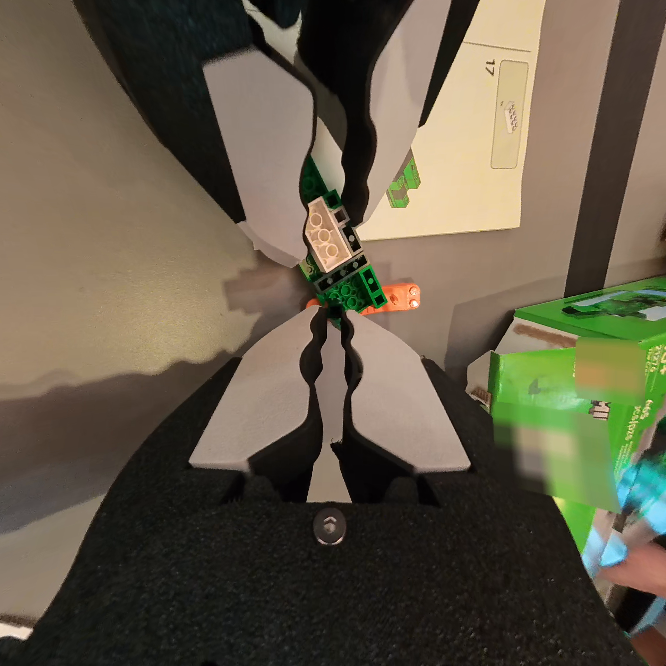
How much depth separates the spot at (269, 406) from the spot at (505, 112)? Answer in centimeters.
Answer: roughly 9.1 cm
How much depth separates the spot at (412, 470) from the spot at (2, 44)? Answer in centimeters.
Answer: roughly 4.0 cm
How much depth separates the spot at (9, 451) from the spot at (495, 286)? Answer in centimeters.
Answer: roughly 6.7 cm
